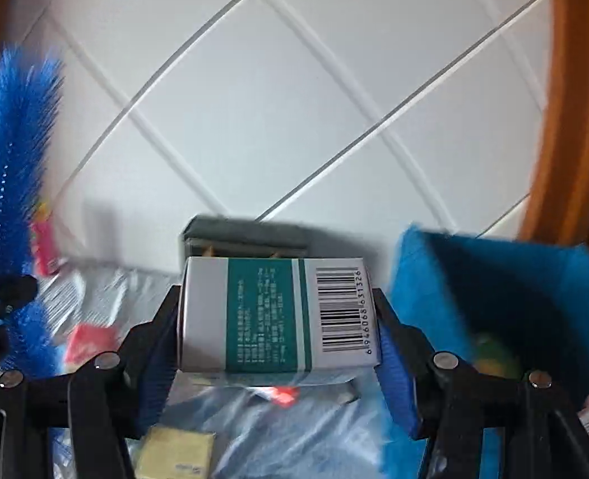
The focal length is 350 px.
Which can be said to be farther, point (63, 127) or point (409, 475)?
point (63, 127)

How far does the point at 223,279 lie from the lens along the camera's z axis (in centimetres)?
9.7

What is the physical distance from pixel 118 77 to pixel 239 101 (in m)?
0.314

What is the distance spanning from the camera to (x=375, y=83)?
700 mm

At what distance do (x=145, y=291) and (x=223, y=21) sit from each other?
673 millimetres

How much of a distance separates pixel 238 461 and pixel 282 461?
0.217 ft

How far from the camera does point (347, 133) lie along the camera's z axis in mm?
750

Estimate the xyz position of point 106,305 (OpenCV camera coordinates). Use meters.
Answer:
(-0.444, 0.167, 0.726)

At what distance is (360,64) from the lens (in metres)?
0.683

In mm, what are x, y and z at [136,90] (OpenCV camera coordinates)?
(-375, -349, 702)

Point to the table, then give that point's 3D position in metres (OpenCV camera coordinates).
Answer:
[273,470], at (-0.025, 0.351, 0.436)

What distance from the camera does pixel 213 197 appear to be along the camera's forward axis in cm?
81.6

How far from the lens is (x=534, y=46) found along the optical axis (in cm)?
63.0

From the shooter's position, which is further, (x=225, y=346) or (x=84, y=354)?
(x=84, y=354)

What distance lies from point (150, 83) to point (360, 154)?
52.2 centimetres

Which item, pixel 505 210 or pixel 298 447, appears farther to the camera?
pixel 505 210

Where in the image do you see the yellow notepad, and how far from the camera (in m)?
[175, 457], 0.418 m

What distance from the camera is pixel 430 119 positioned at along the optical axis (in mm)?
730

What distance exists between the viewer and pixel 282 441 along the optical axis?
1.600 ft
